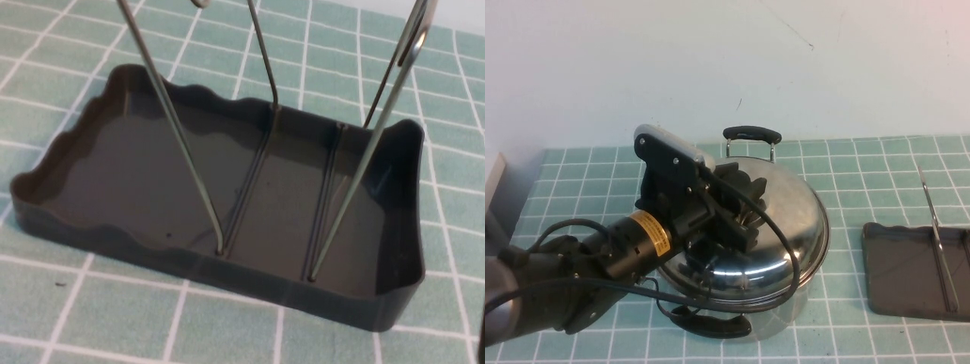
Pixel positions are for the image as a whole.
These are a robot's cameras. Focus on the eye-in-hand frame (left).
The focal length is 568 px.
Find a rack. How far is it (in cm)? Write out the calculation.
Position in the image: (141, 177)
Edge pixels: (85, 106), (422, 134)
Span in pixels = sqrt((422 - 85)**2 + (134 - 106)**2) = 338 px
Actual span ~ 22.2 cm
Distance from the camera = focal length * actual span / span in pixels = 568 * 22.2 / 338 = 37.3 cm
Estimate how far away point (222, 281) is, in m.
0.305
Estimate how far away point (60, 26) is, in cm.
46.0
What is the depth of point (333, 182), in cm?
39.7
